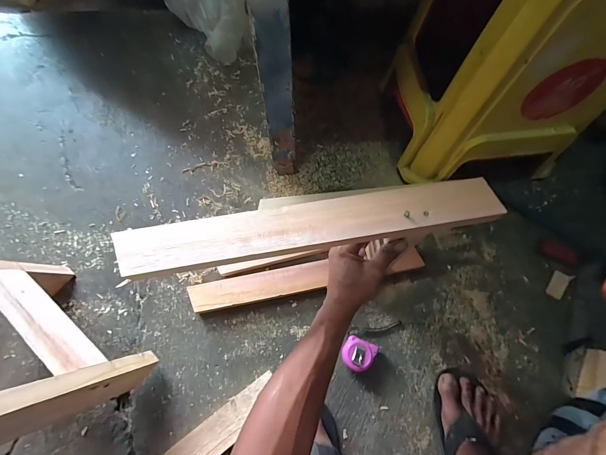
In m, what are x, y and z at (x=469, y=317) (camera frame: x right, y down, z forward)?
(0.342, 0.184, 0.620)

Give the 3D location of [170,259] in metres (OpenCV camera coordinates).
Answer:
(-0.151, 0.036, 0.354)

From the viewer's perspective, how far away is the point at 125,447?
53.5cm

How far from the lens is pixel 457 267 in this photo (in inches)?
25.83

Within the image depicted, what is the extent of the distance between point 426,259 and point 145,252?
54.8cm

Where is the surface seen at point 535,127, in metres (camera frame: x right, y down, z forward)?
(0.426, -0.183, 0.548)

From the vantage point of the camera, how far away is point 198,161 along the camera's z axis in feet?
2.414

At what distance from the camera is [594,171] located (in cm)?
71.2

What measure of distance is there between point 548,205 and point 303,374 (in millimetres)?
699

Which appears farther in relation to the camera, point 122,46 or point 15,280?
point 122,46

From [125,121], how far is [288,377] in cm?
73.7

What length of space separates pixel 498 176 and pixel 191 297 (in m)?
0.724

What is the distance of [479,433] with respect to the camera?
50.6cm

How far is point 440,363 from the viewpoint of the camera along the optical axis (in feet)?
1.931

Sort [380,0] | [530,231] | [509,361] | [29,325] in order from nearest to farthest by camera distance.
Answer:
[29,325]
[509,361]
[530,231]
[380,0]

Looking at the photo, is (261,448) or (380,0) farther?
(380,0)

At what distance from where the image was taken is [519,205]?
70.4cm

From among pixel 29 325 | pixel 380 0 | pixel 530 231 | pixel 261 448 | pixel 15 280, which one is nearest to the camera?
pixel 261 448

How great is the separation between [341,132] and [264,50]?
0.369 meters

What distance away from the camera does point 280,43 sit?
0.425 metres

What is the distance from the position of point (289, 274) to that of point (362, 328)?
0.590 feet

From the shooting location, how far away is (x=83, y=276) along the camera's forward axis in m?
0.628

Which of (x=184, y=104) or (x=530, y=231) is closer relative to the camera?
(x=530, y=231)
